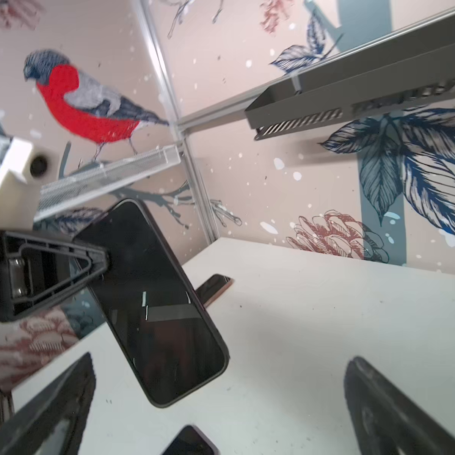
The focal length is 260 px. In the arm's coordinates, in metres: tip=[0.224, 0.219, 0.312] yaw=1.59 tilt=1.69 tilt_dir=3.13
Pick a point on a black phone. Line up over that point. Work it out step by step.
Black phone: at (162, 326)
Where the gripper would land: below the image
Gap right in the image ~ -0.056 m
Gap up in the image ~ 0.091 m
Image right, in the arm's axes = (cos(yaw), sin(yaw)) = (cos(1.59), sin(1.59)) = (-0.019, 1.000)
Image up, in the arm's axes = (-sin(yaw), cos(yaw)) = (-1.000, -0.019)
Move = gap right * image right + gap up * image up = -0.056 * (-0.019, 1.000) + 0.091 * (-1.000, -0.019) = (-0.090, -0.058) m
Target = tip + move = (0.224, 0.219) + (-0.090, -0.058) = (0.134, 0.161) m
Distance to move = sqrt((-0.090)**2 + (-0.058)**2) = 0.107 m
Lined up to begin with (within 0.02 m)? 0.107 >= 0.02, so no
